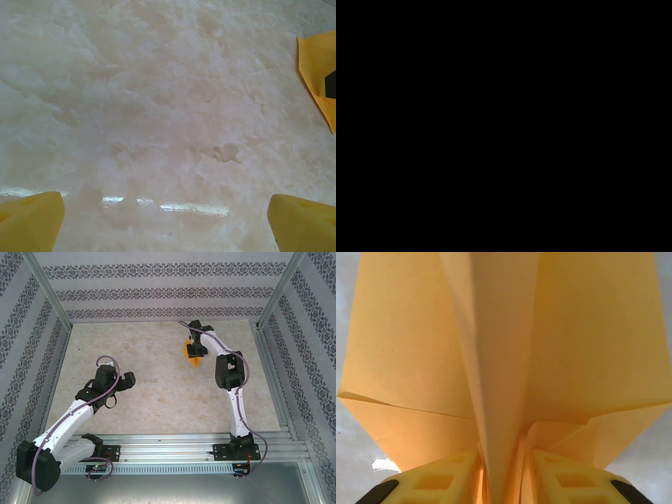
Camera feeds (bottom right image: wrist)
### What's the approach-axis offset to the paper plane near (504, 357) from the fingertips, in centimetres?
0.8cm

